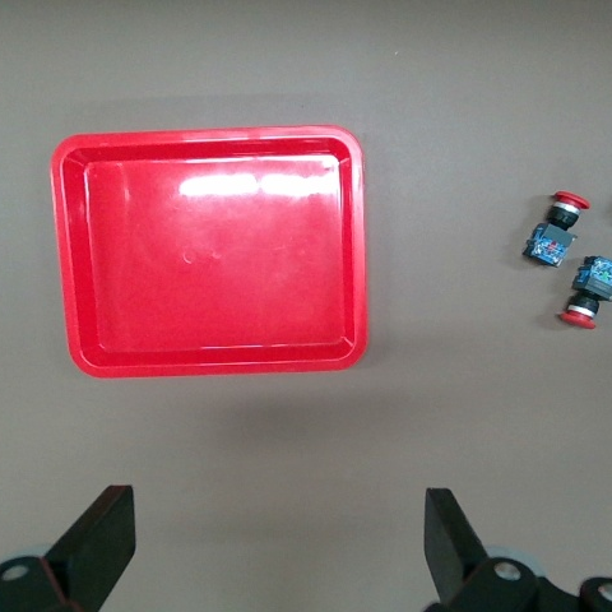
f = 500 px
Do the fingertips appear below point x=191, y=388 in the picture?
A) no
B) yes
B
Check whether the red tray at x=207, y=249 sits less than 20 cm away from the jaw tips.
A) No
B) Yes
A
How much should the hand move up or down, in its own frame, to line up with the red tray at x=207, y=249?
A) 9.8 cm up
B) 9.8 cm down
A
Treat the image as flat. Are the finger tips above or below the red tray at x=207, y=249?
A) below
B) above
A
